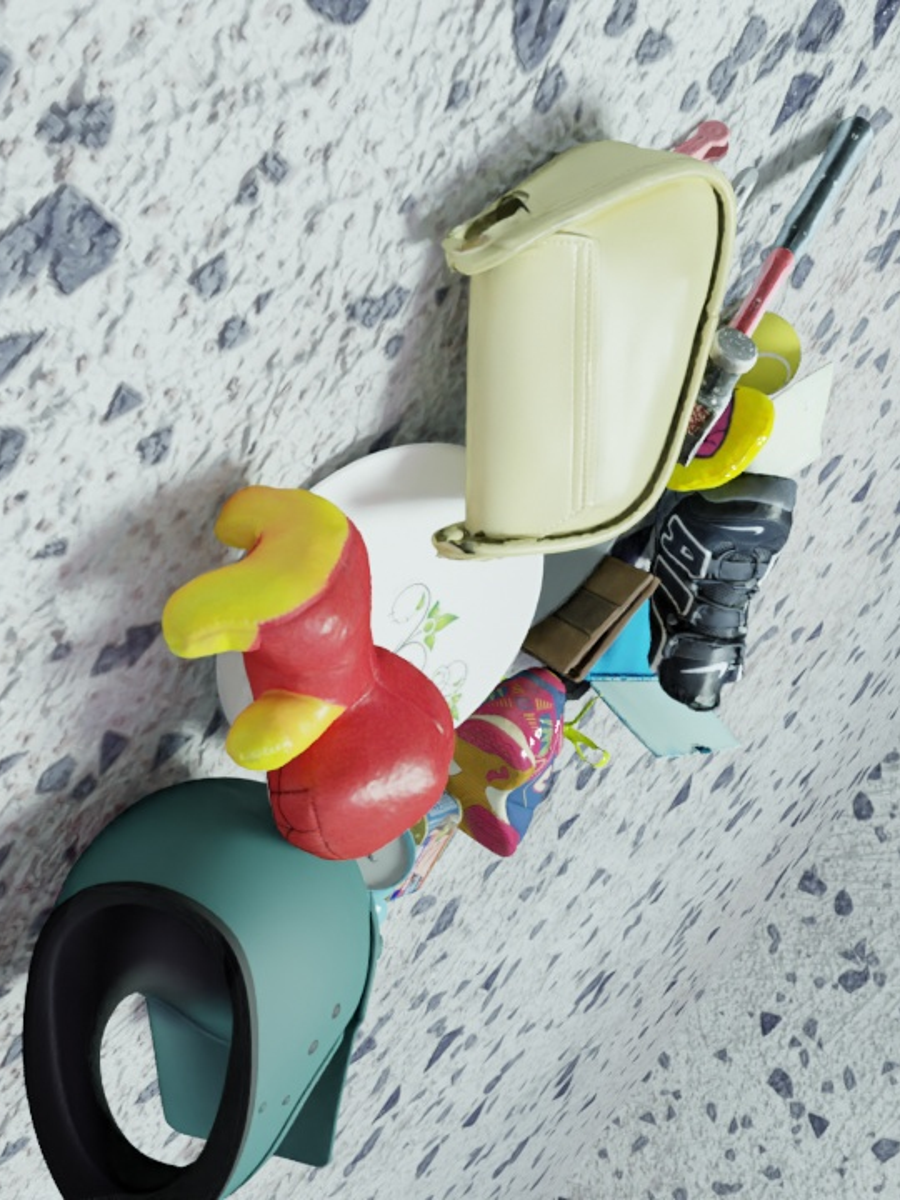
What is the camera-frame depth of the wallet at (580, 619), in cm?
114.2
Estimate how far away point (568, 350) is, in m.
0.833
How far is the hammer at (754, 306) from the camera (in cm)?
103.5
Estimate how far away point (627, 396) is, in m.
1.001
